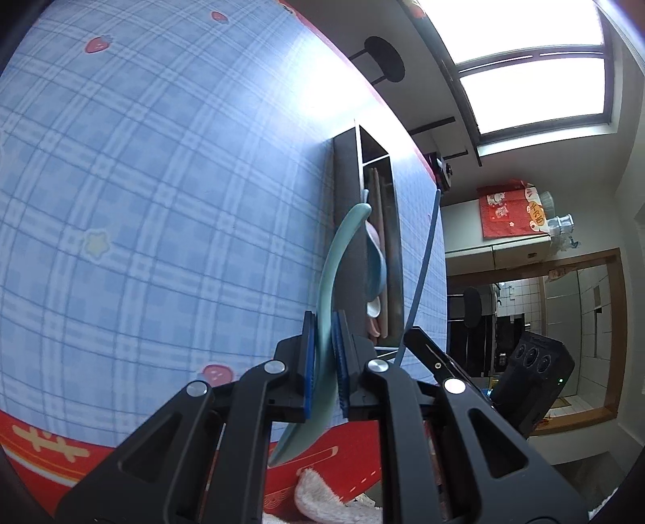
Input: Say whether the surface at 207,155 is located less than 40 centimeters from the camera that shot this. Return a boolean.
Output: True
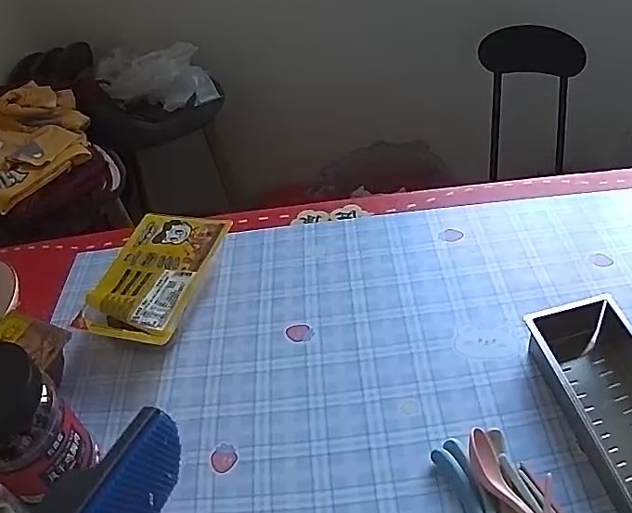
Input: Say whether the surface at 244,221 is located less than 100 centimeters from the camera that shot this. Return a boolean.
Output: True
